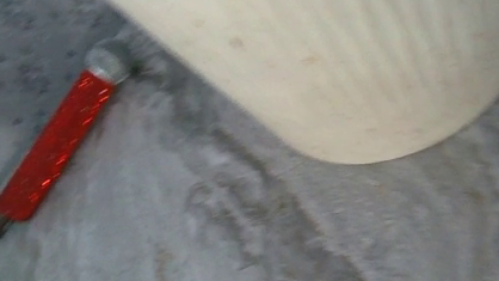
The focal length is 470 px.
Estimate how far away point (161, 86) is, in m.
0.507
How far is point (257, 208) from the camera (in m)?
0.365
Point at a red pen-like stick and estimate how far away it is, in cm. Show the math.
Location: (56, 147)
Endpoints: (2, 219), (124, 42)
Size in the image = √((124 − 2)² + (219 − 42)²) = 215 px
Actual size ≈ 24.3 cm
Depth = focal length × actual size / size in the image = 470 × 24.3 / 215 = 53.1 cm
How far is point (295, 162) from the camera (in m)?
0.366
